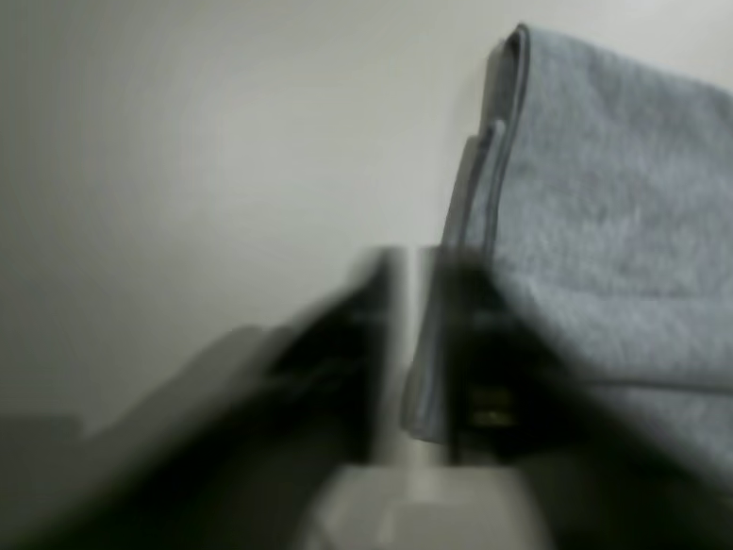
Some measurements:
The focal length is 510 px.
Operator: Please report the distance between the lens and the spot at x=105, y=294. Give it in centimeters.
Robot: 20 cm
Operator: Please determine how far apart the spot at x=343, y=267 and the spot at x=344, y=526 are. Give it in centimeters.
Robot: 10 cm
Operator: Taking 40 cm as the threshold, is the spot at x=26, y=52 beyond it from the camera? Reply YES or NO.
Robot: NO
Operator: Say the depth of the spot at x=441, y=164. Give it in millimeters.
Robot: 200 mm
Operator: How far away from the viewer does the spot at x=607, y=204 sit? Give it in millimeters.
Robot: 184 mm
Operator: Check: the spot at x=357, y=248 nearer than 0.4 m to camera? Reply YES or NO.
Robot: YES
